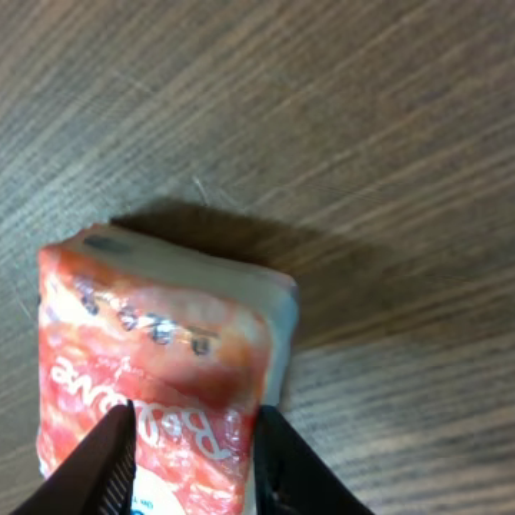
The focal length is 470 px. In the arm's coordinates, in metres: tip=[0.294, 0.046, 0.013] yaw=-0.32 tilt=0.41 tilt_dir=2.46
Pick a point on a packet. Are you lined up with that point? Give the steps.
Packet: pixel (168, 319)
Spot straight below the gripper: (193, 426)
Error right in the picture ≈ -0.004 m
Error up in the picture ≈ 0.023 m
Picture right, in the arm's axes = (cos(yaw), sin(yaw)) = (cos(-0.32), sin(-0.32)) = (0.949, -0.315)
Picture up, in the arm's axes = (-sin(yaw), cos(yaw)) = (0.315, 0.949)
Move = error right × picture right + error up × picture up = -0.004 × (0.949, -0.315) + 0.023 × (0.315, 0.949) = (0.003, 0.023) m
New position = tip + move = (0.294, 0.046) + (0.003, 0.023) = (0.297, 0.069) m
Length of the move = √(0.003² + 0.023²) = 0.023 m
Lined up (within 0.02 m)? 0.023 ≥ 0.02, so no
